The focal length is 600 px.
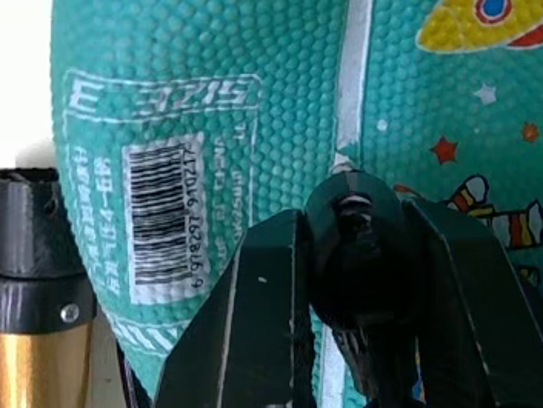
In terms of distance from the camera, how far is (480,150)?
0.100 metres

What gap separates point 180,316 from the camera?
104 mm

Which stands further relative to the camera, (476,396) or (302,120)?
(302,120)

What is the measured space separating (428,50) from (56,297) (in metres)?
0.116

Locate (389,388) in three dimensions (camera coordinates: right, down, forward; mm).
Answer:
(17, 26, 84)

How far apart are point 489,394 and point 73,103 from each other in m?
0.069

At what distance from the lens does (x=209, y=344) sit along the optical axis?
0.068 metres

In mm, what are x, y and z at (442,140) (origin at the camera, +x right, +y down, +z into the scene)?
(30, -11, 103)

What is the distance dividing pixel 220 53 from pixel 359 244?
3.5 cm

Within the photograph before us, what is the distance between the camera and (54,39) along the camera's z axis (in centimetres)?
9.1

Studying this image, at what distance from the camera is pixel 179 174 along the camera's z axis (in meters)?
0.097

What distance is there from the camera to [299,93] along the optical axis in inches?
3.98

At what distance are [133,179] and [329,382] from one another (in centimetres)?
5.2

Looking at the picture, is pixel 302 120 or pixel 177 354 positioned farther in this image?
pixel 302 120

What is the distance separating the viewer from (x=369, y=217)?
8.9cm

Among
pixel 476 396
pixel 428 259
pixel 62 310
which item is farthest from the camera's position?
pixel 62 310

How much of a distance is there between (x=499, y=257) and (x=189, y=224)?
4.9cm

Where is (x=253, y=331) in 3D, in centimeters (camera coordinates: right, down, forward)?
(-0.2, 1.4, 6.8)

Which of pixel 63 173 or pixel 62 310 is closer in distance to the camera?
pixel 63 173

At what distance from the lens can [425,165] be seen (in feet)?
0.344

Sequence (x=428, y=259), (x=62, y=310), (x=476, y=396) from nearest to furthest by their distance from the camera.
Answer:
(x=476, y=396), (x=428, y=259), (x=62, y=310)

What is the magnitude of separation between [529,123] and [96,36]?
0.225 feet

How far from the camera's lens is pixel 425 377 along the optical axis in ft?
0.281
